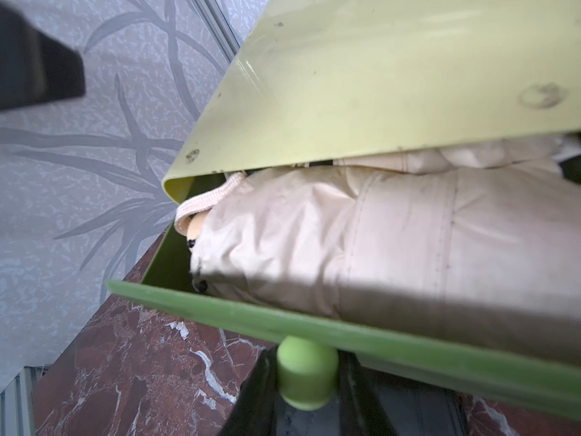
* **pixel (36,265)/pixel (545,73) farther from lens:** pixel (36,265)
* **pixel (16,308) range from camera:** 18.4 inches
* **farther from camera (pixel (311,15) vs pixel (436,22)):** pixel (311,15)
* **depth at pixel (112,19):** 18.0 inches
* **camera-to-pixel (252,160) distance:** 4.4 inches
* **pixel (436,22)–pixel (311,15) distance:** 3.4 inches
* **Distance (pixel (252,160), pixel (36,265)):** 22.8 inches
